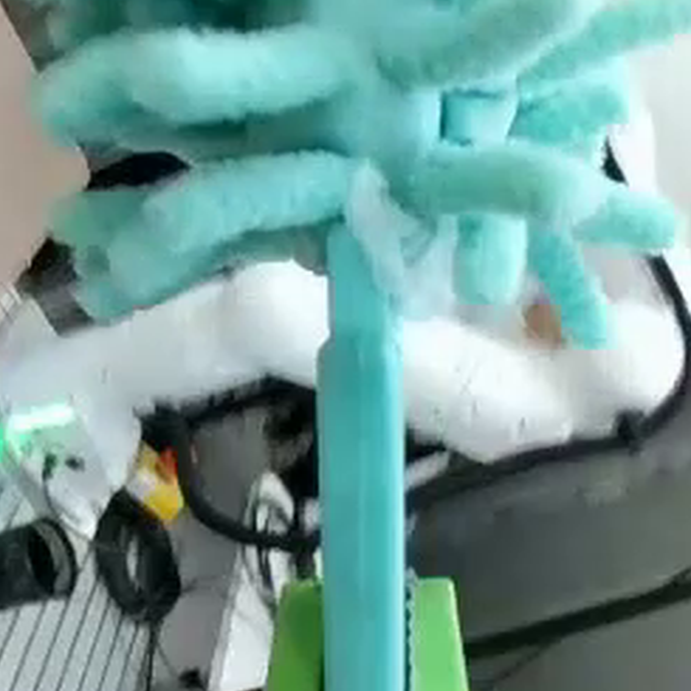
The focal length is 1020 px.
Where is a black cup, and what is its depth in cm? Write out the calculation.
Location: (15, 568)
Edges: (2, 535), (19, 603)
Size in pixels = sqrt((19 - 2)**2 + (603 - 535)**2) = 70 px
Actual size ~ 6.6 cm
Distance = focal length * actual size / size in pixels = 1020 * 6.6 / 70 = 96.2 cm
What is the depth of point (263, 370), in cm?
102.4
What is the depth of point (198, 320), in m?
1.032
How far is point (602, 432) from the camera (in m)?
0.909
